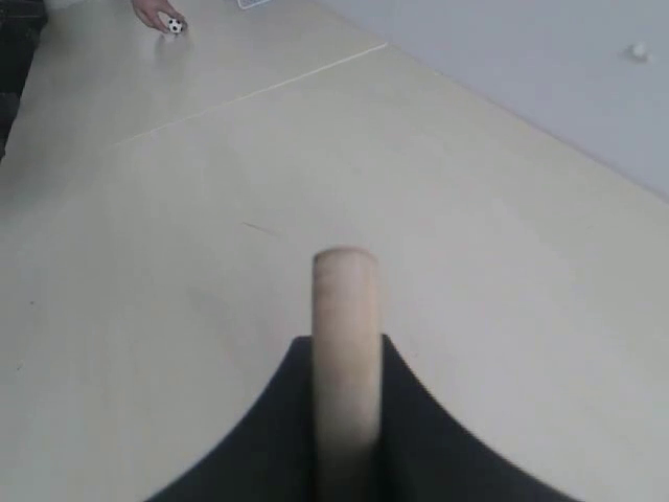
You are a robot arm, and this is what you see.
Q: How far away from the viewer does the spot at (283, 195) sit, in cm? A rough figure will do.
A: Roughly 63 cm.
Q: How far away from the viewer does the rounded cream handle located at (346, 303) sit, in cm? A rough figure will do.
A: Roughly 9 cm.
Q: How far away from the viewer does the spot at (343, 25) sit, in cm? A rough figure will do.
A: Roughly 105 cm.
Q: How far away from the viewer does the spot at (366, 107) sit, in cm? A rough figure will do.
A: Roughly 76 cm.
